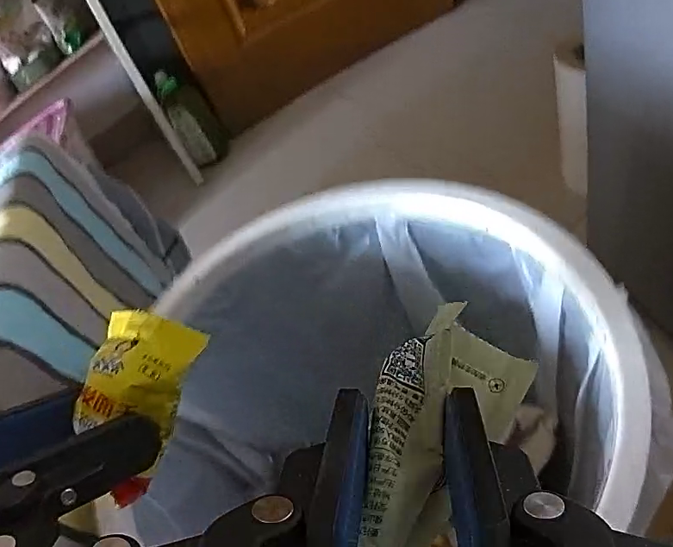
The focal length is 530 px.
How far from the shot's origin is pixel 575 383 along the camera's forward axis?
22.7cm

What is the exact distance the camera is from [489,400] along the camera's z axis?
0.460 feet

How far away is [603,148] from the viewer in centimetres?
52.2

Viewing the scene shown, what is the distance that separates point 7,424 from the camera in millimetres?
144

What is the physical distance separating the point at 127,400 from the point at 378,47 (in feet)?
4.611

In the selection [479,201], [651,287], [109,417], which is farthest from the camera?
[651,287]

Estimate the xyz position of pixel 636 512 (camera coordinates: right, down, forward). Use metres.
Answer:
(0.095, 0.079, 0.140)

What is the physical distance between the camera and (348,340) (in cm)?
32.9

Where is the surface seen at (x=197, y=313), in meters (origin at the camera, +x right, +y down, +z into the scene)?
(-0.075, 0.021, 0.281)

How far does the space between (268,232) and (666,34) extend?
361 mm

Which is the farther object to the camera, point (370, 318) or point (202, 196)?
point (202, 196)

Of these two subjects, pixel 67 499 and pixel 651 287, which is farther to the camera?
pixel 651 287

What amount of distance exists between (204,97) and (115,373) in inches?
46.98

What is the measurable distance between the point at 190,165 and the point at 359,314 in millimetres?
980

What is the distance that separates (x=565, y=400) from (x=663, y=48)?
0.326 metres

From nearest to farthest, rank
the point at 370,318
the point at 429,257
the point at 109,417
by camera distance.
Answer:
the point at 109,417, the point at 429,257, the point at 370,318

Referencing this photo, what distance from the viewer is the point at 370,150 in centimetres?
109.7

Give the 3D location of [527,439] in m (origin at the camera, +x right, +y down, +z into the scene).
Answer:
(0.111, 0.098, 0.288)

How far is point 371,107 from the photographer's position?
120.4 cm

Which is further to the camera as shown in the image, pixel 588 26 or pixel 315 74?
pixel 315 74

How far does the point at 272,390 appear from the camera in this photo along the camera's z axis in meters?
0.315

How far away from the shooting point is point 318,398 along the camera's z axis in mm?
333

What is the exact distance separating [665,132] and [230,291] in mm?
413
